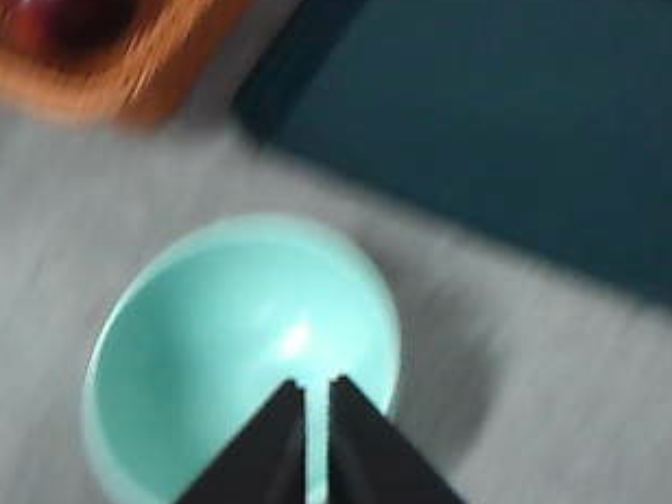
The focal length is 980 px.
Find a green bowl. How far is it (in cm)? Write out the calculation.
Position in the image: (258, 302)
Endpoints: (85, 378), (398, 353)
Apparent size = sqrt((398 - 85)**2 + (378 - 353)**2) = 314 px
Actual size ~ 12.4 cm
Distance = focal length * actual size / apparent size = 980 * 12.4 / 314 = 38.7 cm
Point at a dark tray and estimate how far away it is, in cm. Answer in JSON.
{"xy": [655, 132], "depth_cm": 41.4}
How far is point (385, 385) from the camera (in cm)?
36.3
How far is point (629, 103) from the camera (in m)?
0.425
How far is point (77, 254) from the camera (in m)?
0.477
